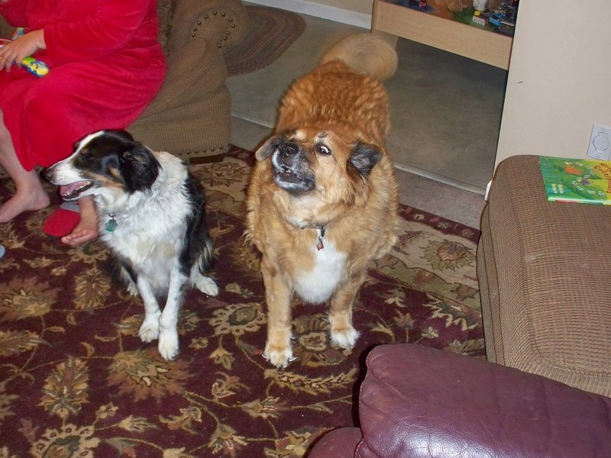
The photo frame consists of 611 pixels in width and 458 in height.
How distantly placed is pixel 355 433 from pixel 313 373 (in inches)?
32.0

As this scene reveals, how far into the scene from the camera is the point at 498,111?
367 cm

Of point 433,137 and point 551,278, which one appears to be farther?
point 433,137

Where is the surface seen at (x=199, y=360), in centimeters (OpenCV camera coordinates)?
(-36, 45, 207)

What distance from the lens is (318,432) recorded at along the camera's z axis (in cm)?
184

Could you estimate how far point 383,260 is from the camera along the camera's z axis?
98.0 inches

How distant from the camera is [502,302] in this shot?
1597 mm

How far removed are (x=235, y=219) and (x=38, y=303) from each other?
87 centimetres

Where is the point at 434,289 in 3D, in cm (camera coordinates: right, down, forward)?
(50, 24, 236)

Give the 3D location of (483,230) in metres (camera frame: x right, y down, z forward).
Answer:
(0.62, 0.00, 2.11)

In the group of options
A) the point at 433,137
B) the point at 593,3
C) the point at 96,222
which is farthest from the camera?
the point at 433,137

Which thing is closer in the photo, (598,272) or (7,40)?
(598,272)

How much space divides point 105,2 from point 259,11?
2540 mm

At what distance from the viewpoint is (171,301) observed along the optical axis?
2059mm

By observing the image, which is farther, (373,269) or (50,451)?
(373,269)

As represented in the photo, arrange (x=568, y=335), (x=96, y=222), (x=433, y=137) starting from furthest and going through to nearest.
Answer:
(x=433, y=137)
(x=96, y=222)
(x=568, y=335)

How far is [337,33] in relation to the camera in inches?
184

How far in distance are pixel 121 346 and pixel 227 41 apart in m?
1.43

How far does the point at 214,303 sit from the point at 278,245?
52 cm

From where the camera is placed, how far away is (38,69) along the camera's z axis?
2.42m

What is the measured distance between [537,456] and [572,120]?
72.0 inches

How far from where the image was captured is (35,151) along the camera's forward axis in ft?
7.92

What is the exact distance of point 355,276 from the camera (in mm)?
1997
